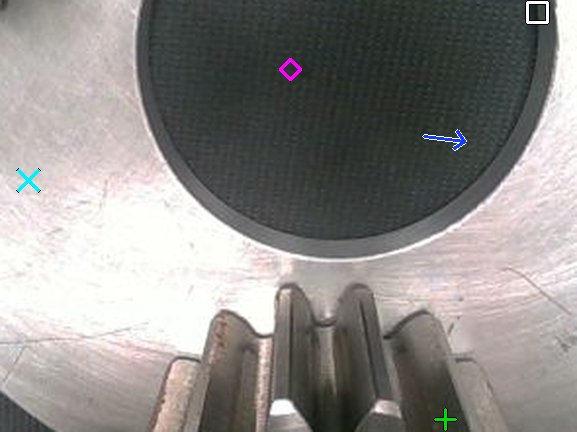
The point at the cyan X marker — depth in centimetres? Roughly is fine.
Close to 10 cm.
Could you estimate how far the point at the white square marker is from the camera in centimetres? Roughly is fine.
Estimated at 9 cm.
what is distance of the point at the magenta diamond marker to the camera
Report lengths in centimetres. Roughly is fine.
It's 10 cm away.
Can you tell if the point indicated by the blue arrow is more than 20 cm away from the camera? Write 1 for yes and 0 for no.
0
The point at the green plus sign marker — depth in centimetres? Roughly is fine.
Roughly 8 cm from the viewpoint.
